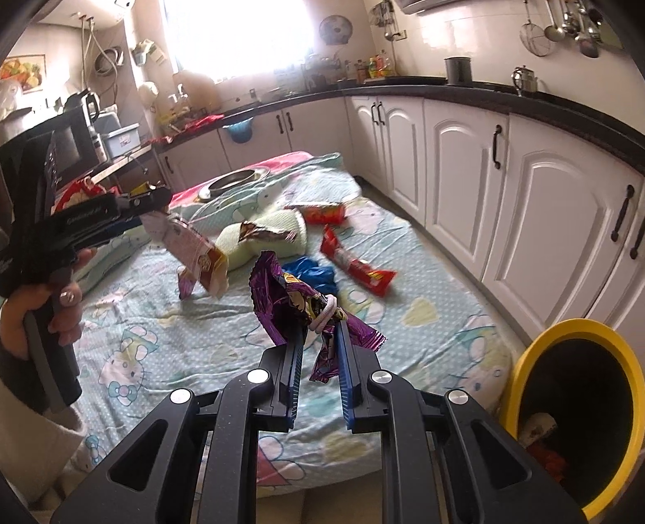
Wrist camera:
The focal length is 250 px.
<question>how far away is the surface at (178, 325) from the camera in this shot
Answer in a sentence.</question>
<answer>As far as I can tell, the surface at (178, 325) is 257 millimetres from the camera.</answer>
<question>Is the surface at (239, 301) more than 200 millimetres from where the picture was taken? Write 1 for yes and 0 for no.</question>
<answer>1</answer>
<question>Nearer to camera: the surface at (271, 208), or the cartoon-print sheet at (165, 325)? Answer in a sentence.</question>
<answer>Of the surface at (271, 208) and the cartoon-print sheet at (165, 325), the lower depth value goes to the cartoon-print sheet at (165, 325).</answer>
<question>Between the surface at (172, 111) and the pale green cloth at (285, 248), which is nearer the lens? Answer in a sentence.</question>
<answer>For the pale green cloth at (285, 248) versus the surface at (172, 111), closer to the camera is the pale green cloth at (285, 248).</answer>
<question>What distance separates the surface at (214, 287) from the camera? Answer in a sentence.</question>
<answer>In this image, the depth of the surface at (214, 287) is roughly 187 millimetres.</answer>
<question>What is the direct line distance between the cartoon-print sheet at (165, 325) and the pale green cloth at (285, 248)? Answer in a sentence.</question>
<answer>The vector from the cartoon-print sheet at (165, 325) to the pale green cloth at (285, 248) has a length of 183 millimetres.</answer>
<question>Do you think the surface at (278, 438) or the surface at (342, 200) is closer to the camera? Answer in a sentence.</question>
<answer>The nearer to the camera, of the surface at (278, 438) and the surface at (342, 200), is the surface at (278, 438).</answer>
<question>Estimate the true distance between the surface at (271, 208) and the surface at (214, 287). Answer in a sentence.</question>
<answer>Measured in 3D, the distance from the surface at (271, 208) to the surface at (214, 287) is 279 millimetres.</answer>
